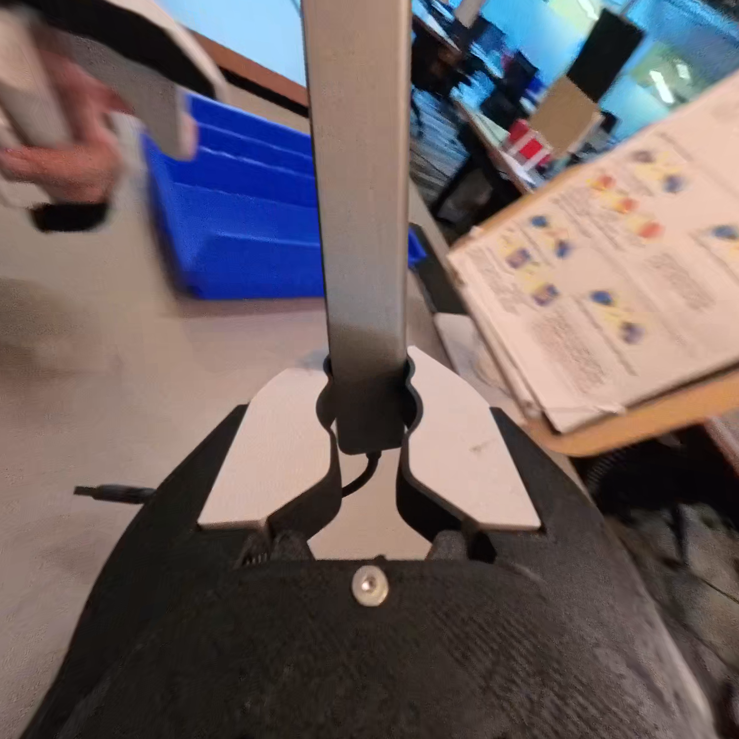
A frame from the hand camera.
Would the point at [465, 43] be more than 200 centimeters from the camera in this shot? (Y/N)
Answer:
Y
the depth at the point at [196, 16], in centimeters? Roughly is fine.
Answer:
around 55 centimeters
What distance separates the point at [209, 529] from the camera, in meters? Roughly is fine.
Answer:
around 0.06 meters
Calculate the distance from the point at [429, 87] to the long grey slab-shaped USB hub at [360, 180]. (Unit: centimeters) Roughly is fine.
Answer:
around 411 centimeters
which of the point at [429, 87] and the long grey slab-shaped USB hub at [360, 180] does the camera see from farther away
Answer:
the point at [429, 87]
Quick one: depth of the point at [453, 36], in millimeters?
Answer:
around 2652 millimeters
